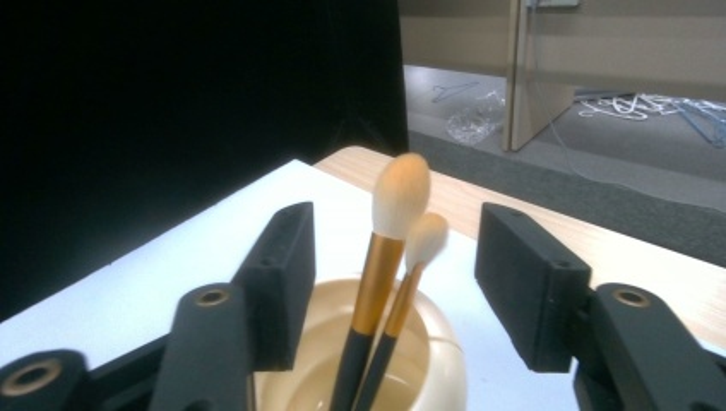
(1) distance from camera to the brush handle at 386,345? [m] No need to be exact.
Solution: Around 0.16 m.
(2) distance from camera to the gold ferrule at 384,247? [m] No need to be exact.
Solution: Around 0.16 m.
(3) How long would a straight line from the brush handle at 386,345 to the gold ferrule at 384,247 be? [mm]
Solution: Just about 43 mm.
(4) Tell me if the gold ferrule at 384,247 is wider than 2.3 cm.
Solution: no
